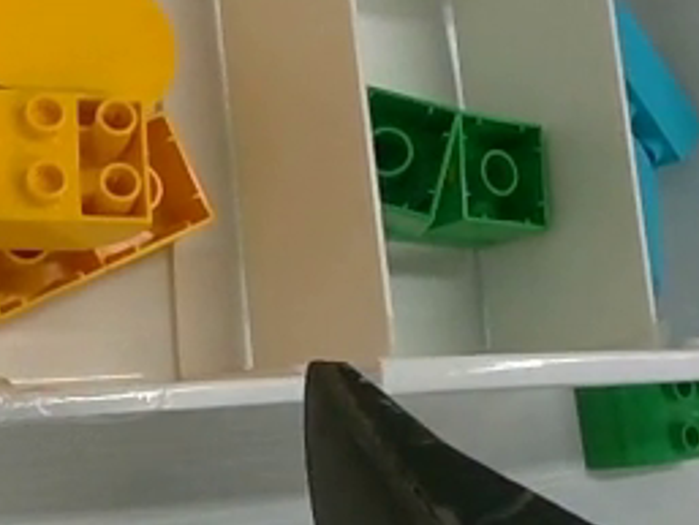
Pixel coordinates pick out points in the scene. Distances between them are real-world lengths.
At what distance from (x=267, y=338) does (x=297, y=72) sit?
0.229ft

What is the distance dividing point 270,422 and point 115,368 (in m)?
0.050

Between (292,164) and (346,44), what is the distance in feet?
0.115

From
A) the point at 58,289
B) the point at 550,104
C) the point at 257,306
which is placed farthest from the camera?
the point at 550,104

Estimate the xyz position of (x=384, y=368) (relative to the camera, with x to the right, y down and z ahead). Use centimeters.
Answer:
(0.6, 2.0, 20.5)

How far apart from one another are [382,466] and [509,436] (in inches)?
9.74

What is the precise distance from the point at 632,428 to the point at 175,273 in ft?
0.532

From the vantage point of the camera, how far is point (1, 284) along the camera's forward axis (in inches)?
9.66

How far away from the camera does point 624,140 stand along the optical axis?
11.71 inches

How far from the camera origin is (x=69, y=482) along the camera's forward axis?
261 mm

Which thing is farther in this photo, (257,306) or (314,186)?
(257,306)

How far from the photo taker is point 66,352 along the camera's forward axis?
26.5 cm

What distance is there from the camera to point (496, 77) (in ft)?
1.100

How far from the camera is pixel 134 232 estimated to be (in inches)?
9.26

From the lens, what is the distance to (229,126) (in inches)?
11.76

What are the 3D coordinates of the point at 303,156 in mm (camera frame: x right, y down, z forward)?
(-12, -26, 267)

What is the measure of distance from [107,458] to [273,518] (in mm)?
52

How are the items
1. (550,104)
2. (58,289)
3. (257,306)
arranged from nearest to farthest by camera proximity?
1. (58,289)
2. (257,306)
3. (550,104)

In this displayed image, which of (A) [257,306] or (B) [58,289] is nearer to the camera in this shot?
(B) [58,289]

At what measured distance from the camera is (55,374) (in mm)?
262

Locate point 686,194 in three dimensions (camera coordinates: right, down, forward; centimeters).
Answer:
(11.2, -2.3, 38.0)

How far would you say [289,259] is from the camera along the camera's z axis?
273mm
